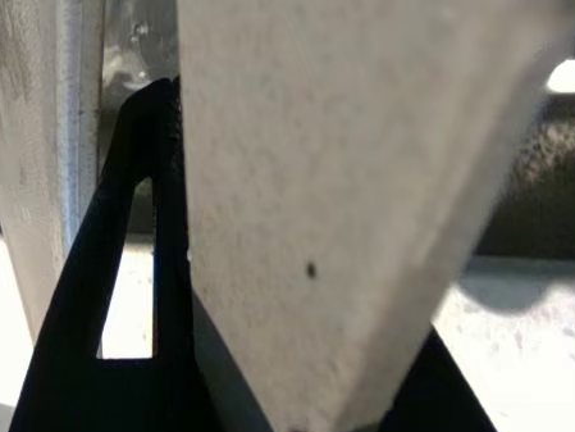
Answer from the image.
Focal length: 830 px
Is the point at (535, 396) further away from the camera than the point at (119, 421)? Return JSON.
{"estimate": true}
Which is the more distant of the point at (113, 212) and the point at (526, 413)? Return JSON.
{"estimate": "point at (526, 413)"}
Straight-line distance, the point at (535, 396) to the point at (526, 413) (centimeters)? Return JSON.
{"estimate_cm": 0.8}
